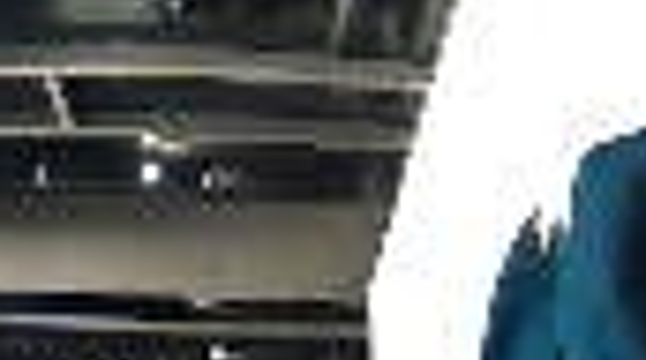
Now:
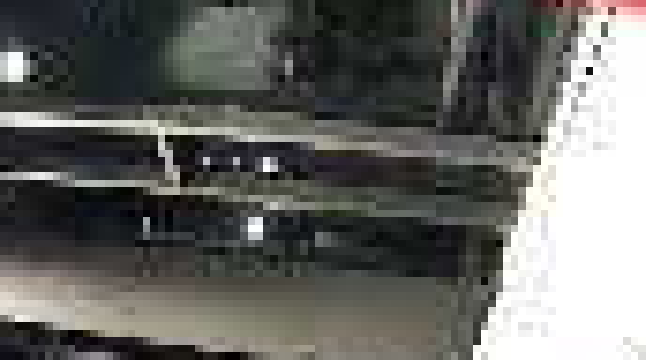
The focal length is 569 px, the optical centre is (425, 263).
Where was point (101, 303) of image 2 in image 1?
[2, 260]
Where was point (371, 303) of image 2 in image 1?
[275, 233]
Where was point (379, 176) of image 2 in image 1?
[273, 103]
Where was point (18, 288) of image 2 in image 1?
out of view
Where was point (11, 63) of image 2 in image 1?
out of view
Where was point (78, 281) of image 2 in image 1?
out of view
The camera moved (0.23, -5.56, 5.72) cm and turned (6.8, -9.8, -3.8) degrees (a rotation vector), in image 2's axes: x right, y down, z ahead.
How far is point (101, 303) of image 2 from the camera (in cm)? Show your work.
Same point in image 1: (2, 260)
Lens distortion: too large to triangulate
Depth by eye ≈ 301.0 cm
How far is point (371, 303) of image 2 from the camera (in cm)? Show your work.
Same point in image 1: (275, 233)
Lens distortion: small
Without the rotation = (275, 233) rotated by (-6.8, 9.8, 3.8) degrees = (376, 294)
Parallax in y = 294 − 303 = -9 px, too small to triangulate
Depth by eye ≈ 309.8 cm
